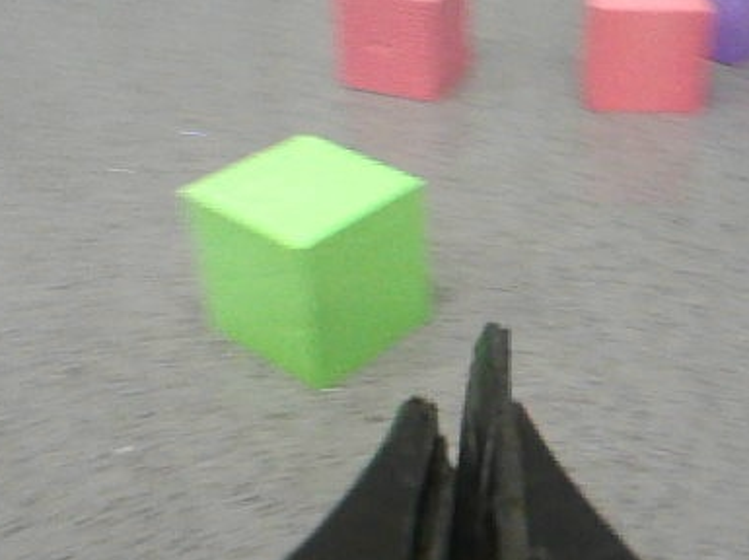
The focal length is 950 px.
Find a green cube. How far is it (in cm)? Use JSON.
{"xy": [308, 228], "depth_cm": 31.3}
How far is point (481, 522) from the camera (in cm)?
10.0
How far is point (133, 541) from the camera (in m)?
0.282
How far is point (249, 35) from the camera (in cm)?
63.0
